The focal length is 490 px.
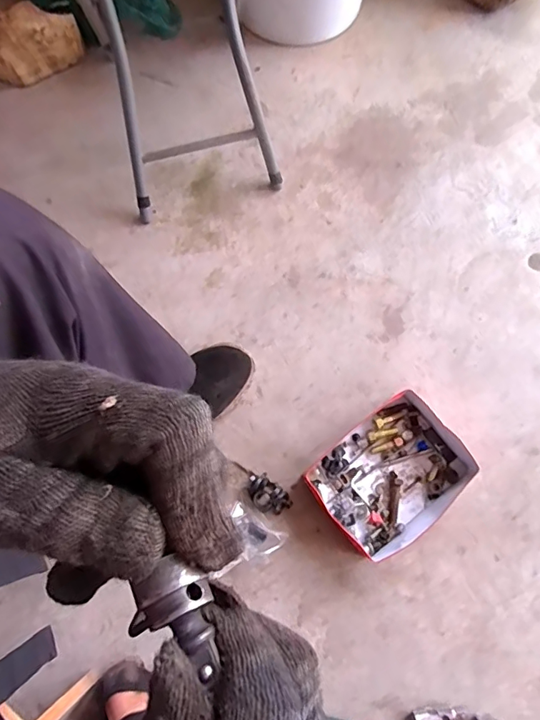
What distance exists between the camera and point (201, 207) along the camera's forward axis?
0.83m

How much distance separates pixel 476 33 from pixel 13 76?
2.814ft

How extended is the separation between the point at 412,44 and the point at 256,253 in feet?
1.71

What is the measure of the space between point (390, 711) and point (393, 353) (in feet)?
1.64

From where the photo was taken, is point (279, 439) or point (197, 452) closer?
point (197, 452)

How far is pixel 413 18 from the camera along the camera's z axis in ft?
3.07

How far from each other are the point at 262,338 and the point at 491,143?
542 mm

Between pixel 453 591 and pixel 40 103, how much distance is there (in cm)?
105.6

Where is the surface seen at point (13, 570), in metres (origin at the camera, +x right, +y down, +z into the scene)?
(-0.185, 0.152, 0.351)

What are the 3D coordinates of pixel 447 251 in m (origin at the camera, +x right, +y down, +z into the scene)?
(0.299, -0.184, 0.819)

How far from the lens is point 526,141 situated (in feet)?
2.84

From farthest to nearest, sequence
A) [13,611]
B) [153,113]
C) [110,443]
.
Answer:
[153,113] → [13,611] → [110,443]

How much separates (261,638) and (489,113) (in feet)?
3.21

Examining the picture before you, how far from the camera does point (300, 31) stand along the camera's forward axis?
2.871 feet

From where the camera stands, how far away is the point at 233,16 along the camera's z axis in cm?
66.6

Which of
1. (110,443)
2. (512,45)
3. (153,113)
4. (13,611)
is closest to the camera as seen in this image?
(110,443)

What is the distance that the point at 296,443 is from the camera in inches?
29.16

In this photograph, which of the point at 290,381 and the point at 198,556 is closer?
the point at 198,556

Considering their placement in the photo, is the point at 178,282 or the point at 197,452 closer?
the point at 197,452

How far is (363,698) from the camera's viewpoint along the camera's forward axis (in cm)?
66.3

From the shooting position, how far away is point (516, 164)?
2.806 ft

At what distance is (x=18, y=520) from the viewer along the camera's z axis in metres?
0.16

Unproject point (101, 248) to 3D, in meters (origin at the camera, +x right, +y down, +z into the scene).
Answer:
(-0.278, -0.184, 0.805)
